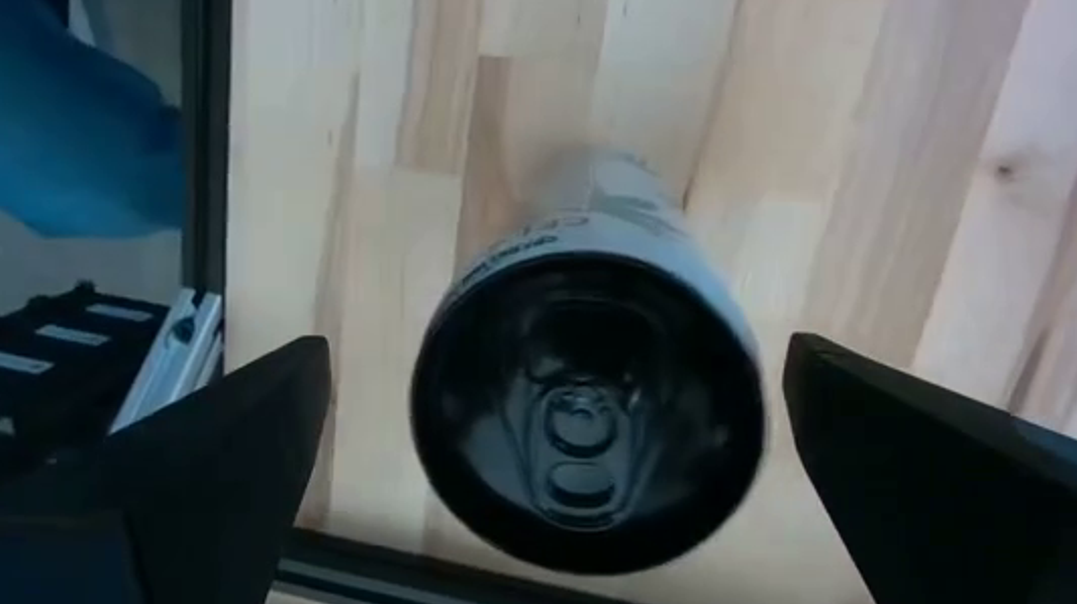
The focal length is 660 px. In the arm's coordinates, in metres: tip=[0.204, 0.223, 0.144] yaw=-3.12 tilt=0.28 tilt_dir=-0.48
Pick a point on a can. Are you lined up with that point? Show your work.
Can: pixel (586, 413)
Spot straight below the gripper: (575, 380)
Error right in the image ≈ 0.003 m
Error up in the image ≈ -0.001 m
Image right, in the arm's axes = (cos(yaw), sin(yaw)) = (cos(-3.12), sin(-3.12)) = (-1.000, -0.022)
Image up, in the arm's axes = (-sin(yaw), cos(yaw)) = (0.022, -1.000)
Move = error right * image right + error up * image up = 0.003 * (-1.000, -0.022) + (-0.001) * (0.022, -1.000) = (-0.003, 0.001) m
New position = tip + move = (0.204, 0.223) + (-0.003, 0.001) = (0.201, 0.224) m
Length of the move = sqrt((-0.003)^2 + 0.001^2) = 0.003 m
Lined up (within 0.02 m)? 0.003 < 0.02, so yes
